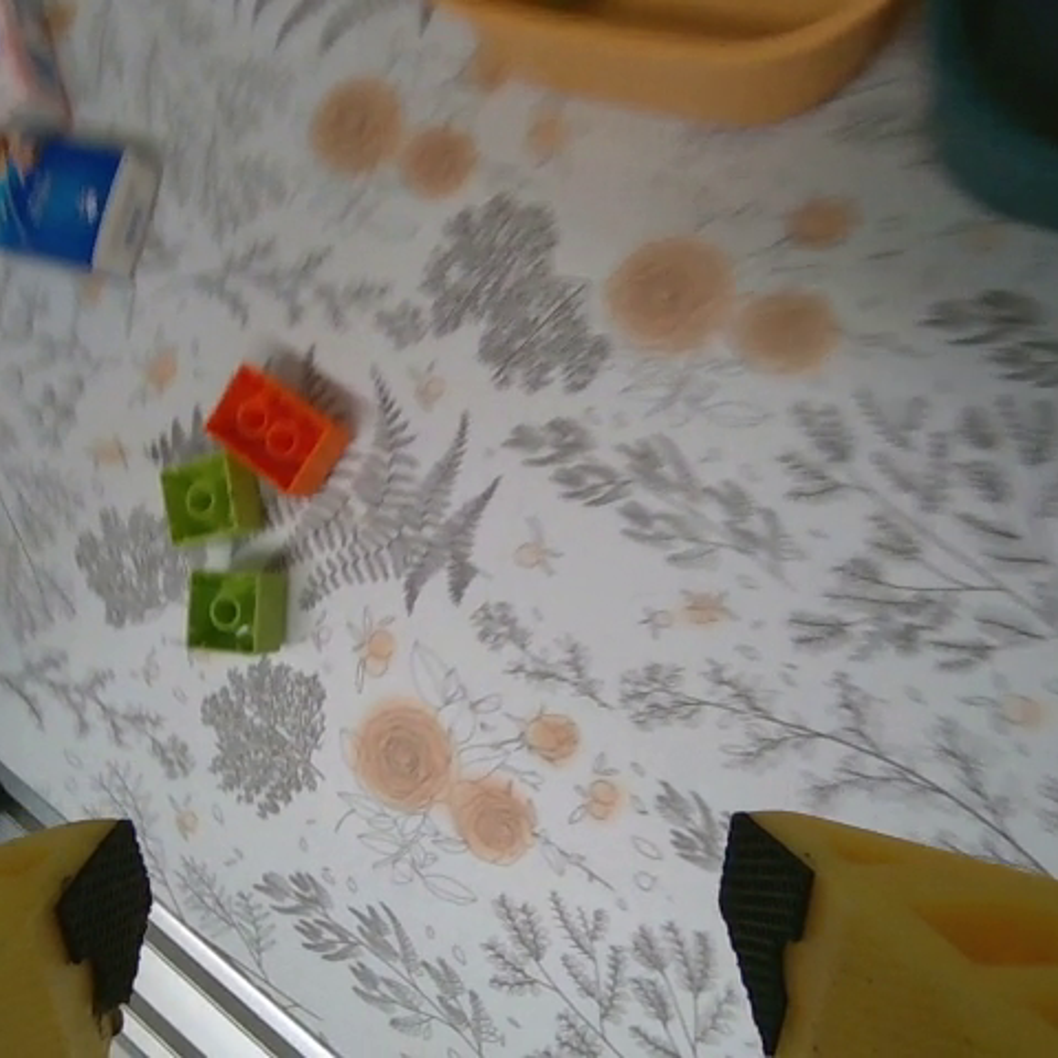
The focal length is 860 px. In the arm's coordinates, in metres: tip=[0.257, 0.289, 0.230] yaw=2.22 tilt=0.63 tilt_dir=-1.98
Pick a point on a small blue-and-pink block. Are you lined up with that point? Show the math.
Small blue-and-pink block: pixel (1, 71)
Where the gripper would land if it went straight down: (640, 685)
Error right in the image ≈ -0.262 m
Error up in the image ≈ 0.267 m
Image right, in the arm's axes = (cos(yaw), sin(yaw)) = (cos(2.22), sin(2.22)) = (-0.605, 0.797)
Image up, in the arm's axes = (-sin(yaw), cos(yaw)) = (-0.797, -0.605)
Move = error right × image right + error up × image up = -0.262 × (-0.605, 0.797) + 0.267 × (-0.797, -0.605) = (-0.054, -0.370) m
Goal = tip + move = (0.257, 0.289) + (-0.054, -0.370) = (0.203, -0.081) m
Distance to move = √((-0.054)² + (-0.370)²) = 0.374 m
Lined up (within 0.02 m)? 0.374 ≥ 0.02, so no
